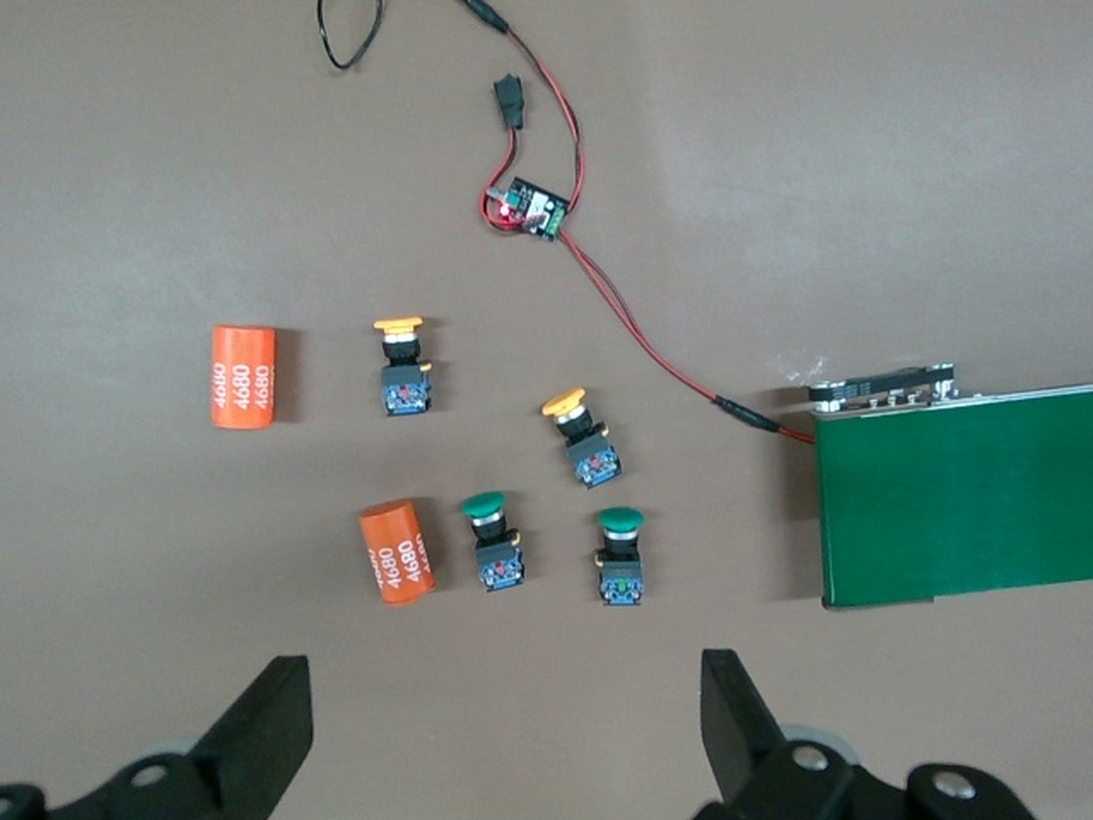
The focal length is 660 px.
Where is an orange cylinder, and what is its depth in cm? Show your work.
Position in the image: (245, 351)
Edges: (243, 327), (243, 427)
Apparent size = 427 - 327 = 100 px
True size ≈ 8.2 cm
Depth = focal length · true size / apparent size = 660 · 8.2 / 100 = 54.1 cm
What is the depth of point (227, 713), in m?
0.123
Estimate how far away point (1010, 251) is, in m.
0.537
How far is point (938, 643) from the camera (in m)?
0.590
